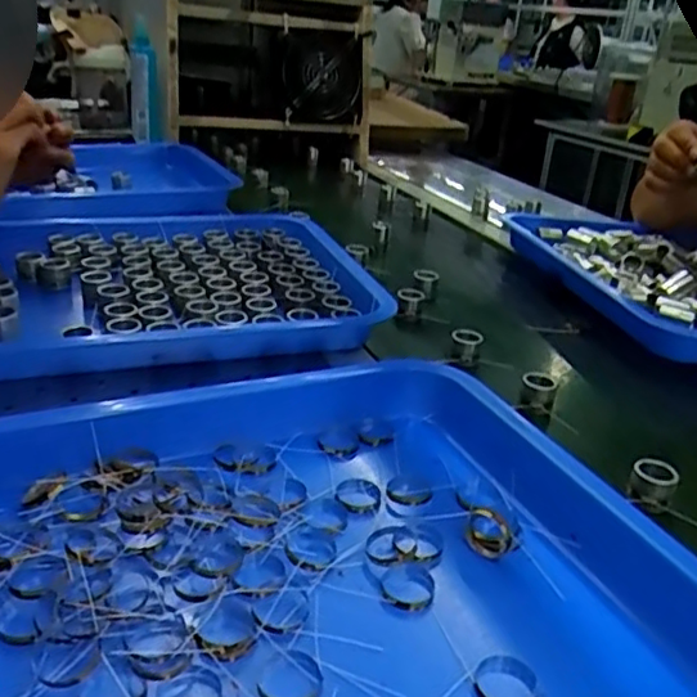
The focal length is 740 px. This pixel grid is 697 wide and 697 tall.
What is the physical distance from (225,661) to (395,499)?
0.138m

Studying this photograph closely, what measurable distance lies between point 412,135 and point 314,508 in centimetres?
117.4

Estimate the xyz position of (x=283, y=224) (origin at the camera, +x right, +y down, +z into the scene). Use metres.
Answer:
(-0.068, -0.129, 0.767)

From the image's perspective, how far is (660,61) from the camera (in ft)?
8.087

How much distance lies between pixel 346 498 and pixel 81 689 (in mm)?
164

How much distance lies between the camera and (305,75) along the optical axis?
118.3cm

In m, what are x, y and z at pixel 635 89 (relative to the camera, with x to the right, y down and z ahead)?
(1.005, -0.906, 2.577)

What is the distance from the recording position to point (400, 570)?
1.163 ft

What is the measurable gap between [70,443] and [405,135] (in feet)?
3.837

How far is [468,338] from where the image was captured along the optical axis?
0.588 metres

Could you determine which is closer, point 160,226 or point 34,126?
point 160,226

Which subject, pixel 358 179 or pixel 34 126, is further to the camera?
pixel 358 179

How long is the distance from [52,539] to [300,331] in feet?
0.775

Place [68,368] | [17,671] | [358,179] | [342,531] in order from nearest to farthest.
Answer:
1. [17,671]
2. [342,531]
3. [68,368]
4. [358,179]

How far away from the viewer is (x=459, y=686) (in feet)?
0.977

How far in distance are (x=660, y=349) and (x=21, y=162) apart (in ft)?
2.980

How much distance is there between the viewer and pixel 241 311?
1.844 feet

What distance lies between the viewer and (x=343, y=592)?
0.341 meters

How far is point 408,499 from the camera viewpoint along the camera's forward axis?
0.408m

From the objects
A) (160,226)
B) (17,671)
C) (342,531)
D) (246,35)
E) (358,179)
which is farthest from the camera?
(246,35)

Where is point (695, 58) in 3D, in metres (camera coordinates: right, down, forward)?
(1.107, -0.926, 2.353)

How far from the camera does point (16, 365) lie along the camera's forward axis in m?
0.481

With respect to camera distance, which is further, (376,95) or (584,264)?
(376,95)
